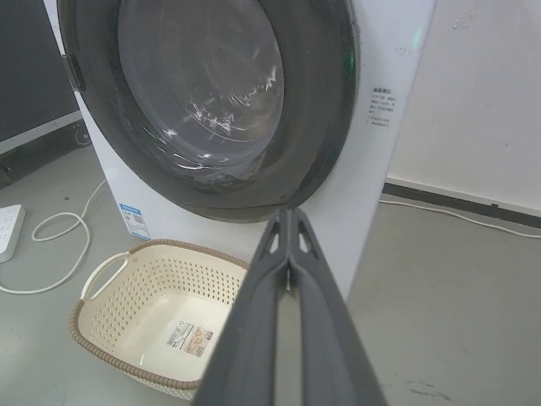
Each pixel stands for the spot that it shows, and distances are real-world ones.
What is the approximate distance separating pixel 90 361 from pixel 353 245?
565 millimetres

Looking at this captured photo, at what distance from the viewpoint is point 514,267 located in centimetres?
72.2

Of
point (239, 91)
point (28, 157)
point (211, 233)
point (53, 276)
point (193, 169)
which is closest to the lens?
point (239, 91)

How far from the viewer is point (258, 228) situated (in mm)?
556

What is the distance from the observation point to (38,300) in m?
0.660

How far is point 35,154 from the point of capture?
4.102 feet

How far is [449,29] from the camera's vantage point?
0.664 meters

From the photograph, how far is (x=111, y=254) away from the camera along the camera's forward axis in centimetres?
77.2

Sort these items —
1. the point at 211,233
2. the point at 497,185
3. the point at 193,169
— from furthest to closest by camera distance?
the point at 497,185 → the point at 211,233 → the point at 193,169

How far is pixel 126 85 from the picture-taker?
492 mm

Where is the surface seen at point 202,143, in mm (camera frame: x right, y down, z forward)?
(-132, -115, 540)

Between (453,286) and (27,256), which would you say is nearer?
(453,286)

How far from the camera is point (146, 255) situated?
0.600 m

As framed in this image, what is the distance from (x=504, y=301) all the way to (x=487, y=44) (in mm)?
645

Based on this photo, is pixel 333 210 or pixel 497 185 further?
pixel 497 185

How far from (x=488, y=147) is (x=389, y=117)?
65.9 centimetres

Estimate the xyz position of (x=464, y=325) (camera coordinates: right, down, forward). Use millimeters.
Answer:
(441, 278, 600)

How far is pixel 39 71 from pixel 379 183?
4.118 feet

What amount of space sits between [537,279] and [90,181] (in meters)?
1.484

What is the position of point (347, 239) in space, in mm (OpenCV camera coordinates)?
(135, 65, 480)

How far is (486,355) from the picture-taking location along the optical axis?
0.545 m

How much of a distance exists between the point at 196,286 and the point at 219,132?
13.98 inches

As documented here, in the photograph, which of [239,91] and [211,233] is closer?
[239,91]
